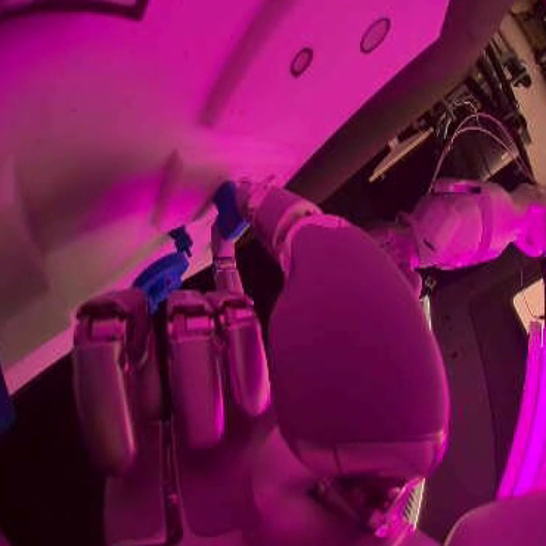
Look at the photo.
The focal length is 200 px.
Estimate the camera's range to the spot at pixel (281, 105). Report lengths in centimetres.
8.8 centimetres
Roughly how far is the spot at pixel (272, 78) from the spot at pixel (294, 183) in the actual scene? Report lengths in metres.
0.181 metres
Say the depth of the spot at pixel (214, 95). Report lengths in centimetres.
6.4 centimetres
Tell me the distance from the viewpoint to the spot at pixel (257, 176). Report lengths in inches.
5.8 inches
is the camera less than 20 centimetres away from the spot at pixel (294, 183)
no
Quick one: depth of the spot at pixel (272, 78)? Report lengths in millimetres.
68 millimetres
